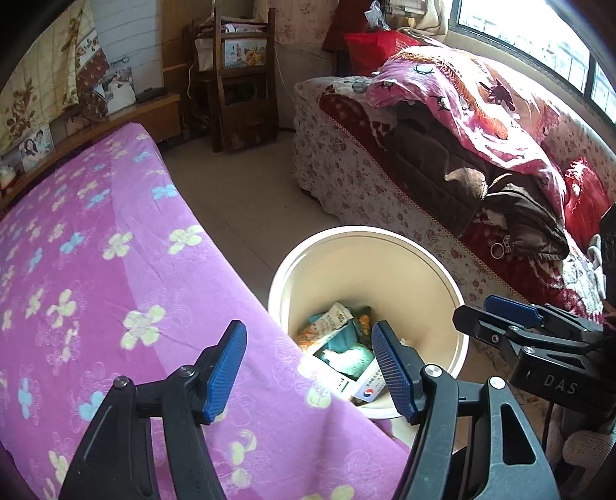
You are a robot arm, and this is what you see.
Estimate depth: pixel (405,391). Somewhere near 0.071m.
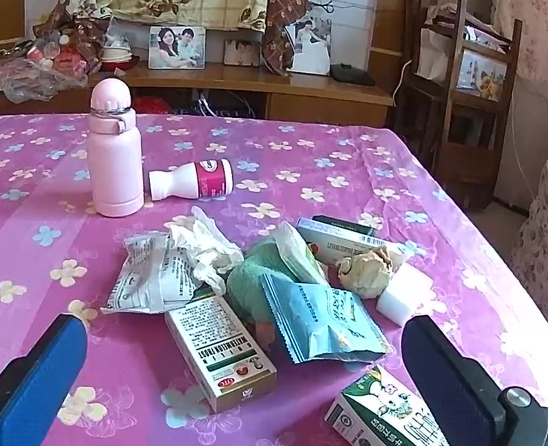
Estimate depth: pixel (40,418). Somewhere near 0.070m.
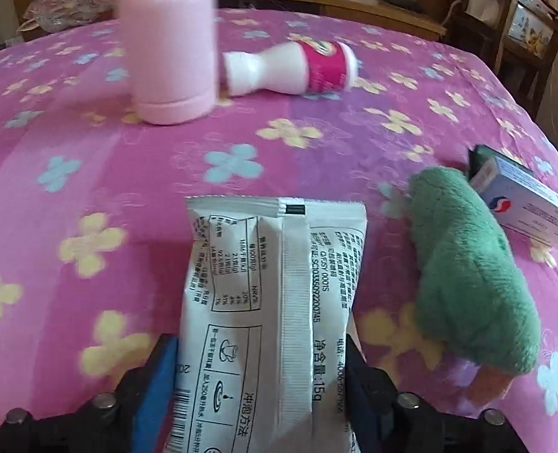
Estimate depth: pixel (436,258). Somewhere near 0.125m.
